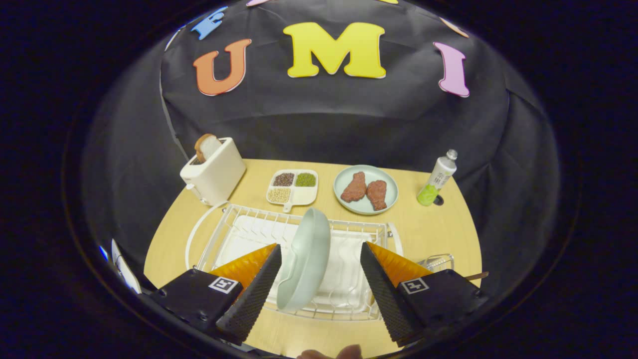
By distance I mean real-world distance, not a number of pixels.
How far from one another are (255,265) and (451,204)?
24.00 inches

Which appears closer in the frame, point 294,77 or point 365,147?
point 294,77

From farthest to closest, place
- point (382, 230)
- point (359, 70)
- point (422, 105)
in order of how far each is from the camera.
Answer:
point (422, 105) > point (359, 70) > point (382, 230)

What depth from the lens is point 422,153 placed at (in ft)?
2.071

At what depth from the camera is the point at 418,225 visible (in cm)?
38.9

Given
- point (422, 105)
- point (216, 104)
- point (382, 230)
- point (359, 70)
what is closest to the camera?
point (382, 230)

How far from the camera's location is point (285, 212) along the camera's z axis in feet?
1.438

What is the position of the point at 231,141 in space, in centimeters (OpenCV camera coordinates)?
(-31.9, -16.3, 47.4)

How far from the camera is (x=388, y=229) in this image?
1.045ft

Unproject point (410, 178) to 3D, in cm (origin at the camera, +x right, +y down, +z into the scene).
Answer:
(33.5, -2.1, 55.3)

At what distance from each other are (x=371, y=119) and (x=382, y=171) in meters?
0.234

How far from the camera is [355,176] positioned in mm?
550

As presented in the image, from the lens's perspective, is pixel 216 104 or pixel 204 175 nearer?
pixel 204 175

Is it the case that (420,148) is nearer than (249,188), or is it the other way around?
(249,188)

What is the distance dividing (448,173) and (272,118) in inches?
26.06

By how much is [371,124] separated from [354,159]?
20.4cm

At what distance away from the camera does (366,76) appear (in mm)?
429

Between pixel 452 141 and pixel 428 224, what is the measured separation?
0.498 meters

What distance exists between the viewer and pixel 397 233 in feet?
0.862

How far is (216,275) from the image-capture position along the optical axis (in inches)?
2.63

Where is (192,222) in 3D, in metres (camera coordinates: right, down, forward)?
(-0.460, 0.158, 0.403)

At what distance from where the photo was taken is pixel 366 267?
118 millimetres

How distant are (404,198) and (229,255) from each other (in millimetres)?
557
